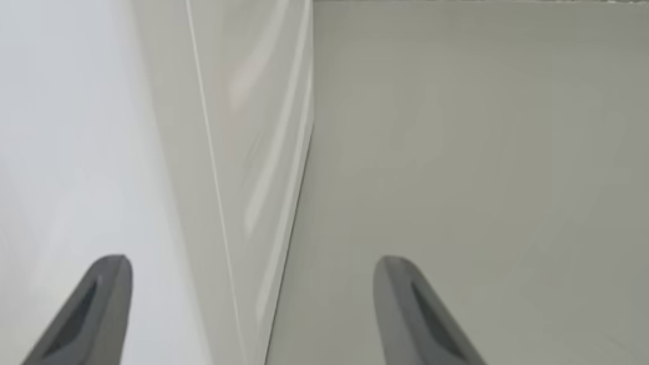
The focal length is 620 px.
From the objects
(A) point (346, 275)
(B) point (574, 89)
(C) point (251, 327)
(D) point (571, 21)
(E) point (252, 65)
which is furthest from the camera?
(D) point (571, 21)

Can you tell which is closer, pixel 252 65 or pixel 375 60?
pixel 252 65

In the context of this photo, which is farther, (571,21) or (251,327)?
(571,21)

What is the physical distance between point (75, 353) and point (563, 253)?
1.746 feet

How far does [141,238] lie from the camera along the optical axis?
23.3 centimetres

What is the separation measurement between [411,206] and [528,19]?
40.7 cm

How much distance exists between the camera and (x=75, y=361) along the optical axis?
0.075 metres

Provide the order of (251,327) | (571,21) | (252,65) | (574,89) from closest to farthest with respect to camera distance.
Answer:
(252,65), (251,327), (574,89), (571,21)

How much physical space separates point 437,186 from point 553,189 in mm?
105

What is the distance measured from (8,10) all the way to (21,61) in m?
0.018

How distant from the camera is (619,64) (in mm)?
776

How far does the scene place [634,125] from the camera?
68.6 centimetres

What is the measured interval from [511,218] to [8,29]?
494 mm

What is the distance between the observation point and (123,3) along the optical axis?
168 mm

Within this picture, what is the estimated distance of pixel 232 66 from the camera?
286 millimetres

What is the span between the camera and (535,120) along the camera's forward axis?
696mm

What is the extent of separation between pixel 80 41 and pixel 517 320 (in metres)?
0.420

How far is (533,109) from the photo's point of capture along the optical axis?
71.0 cm

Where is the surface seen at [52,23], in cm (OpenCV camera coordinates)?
(-8.1, -4.8, 17.0)

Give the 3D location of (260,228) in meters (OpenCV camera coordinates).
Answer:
(-0.041, 0.030, 0.388)

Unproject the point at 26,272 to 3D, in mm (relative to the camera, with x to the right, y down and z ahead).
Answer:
(-135, 41, 260)

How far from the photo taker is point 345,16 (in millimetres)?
888
